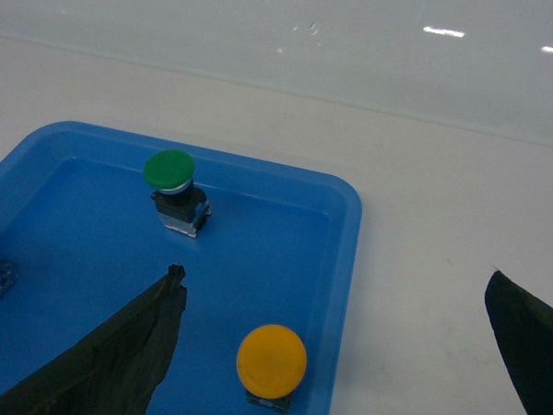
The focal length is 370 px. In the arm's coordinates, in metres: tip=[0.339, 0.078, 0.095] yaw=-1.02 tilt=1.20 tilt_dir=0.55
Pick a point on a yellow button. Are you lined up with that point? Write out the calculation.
Yellow button: at (270, 360)
Going straight down, the gripper lands at: (310, 406)
Error right in the image ≈ -0.024 m
Error up in the image ≈ 0.013 m
Image right, in the arm's axes = (cos(yaw), sin(yaw)) = (cos(-1.02), sin(-1.02)) = (0.523, -0.852)
Image up, in the arm's axes = (-sin(yaw), cos(yaw)) = (0.852, 0.523)
Move = error right × image right + error up × image up = -0.024 × (0.523, -0.852) + 0.013 × (0.852, 0.523) = (-0.001, 0.027) m
Target = tip + move = (0.339, 0.078) + (-0.001, 0.027) = (0.338, 0.105) m
Distance to move = √((-0.001)² + 0.027²) = 0.027 m
Lined up (within 0.02 m)? 0.027 ≥ 0.02, so no
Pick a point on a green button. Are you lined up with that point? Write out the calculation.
Green button: at (170, 169)
Going straight down, the gripper lands at: (310, 406)
Error right in the image ≈ -0.108 m
Error up in the image ≈ 0.145 m
Image right, in the arm's axes = (cos(yaw), sin(yaw)) = (cos(-1.02), sin(-1.02)) = (0.523, -0.852)
Image up, in the arm's axes = (-sin(yaw), cos(yaw)) = (0.852, 0.523)
Move = error right × image right + error up × image up = -0.108 × (0.523, -0.852) + 0.145 × (0.852, 0.523) = (0.067, 0.168) m
Target = tip + move = (0.339, 0.078) + (0.067, 0.168) = (0.406, 0.246) m
Distance to move = √(0.067² + 0.168²) = 0.181 m
Lined up (within 0.02 m)? 0.181 ≥ 0.02, so no
